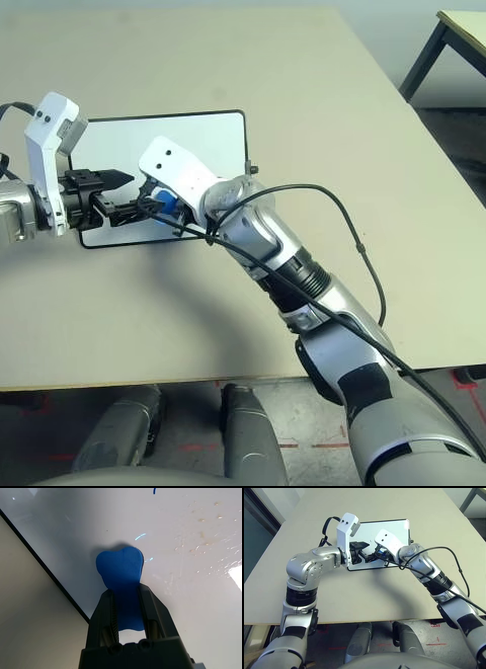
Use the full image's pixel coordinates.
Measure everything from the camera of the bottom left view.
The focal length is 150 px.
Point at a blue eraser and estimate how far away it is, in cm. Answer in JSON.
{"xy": [121, 569], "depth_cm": 12.6}
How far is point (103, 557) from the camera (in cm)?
12.9
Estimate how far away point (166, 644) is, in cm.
6.8
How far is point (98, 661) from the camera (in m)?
0.065
